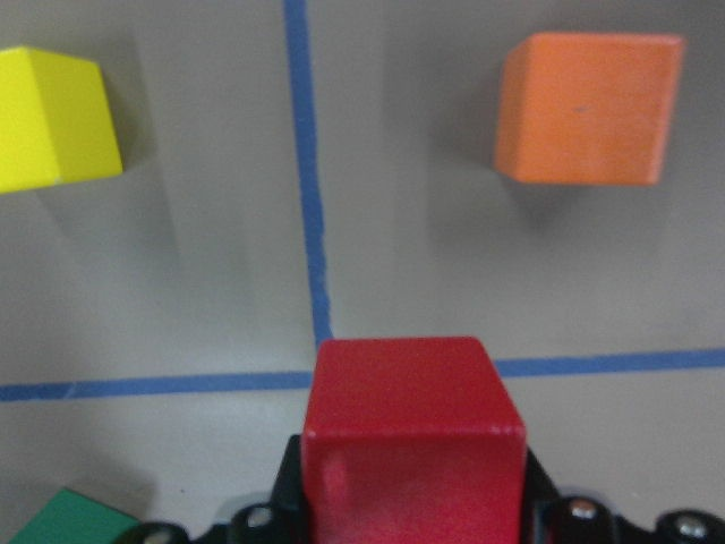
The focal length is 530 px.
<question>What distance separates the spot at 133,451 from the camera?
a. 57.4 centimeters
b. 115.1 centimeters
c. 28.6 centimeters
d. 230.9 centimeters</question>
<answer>c. 28.6 centimeters</answer>
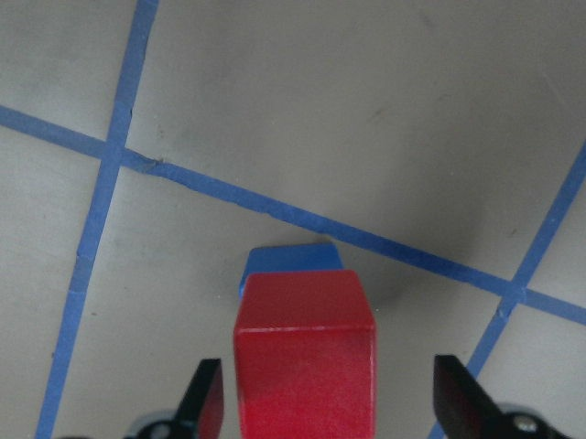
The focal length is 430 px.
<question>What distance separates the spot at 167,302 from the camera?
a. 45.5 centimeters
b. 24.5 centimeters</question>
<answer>b. 24.5 centimeters</answer>
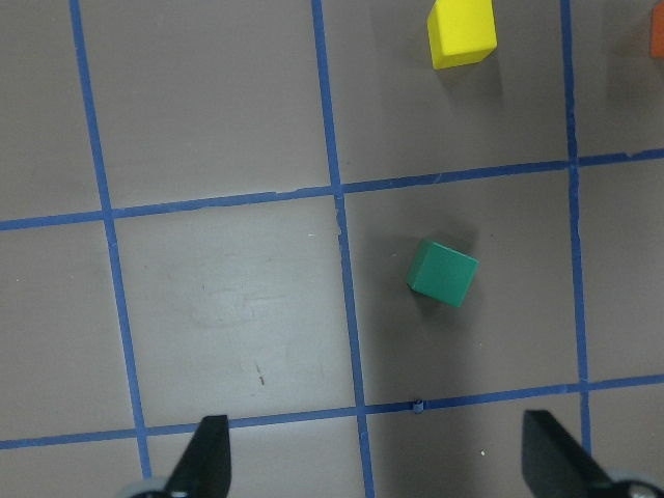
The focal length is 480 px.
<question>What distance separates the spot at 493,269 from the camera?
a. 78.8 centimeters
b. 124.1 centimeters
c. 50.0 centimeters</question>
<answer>c. 50.0 centimeters</answer>
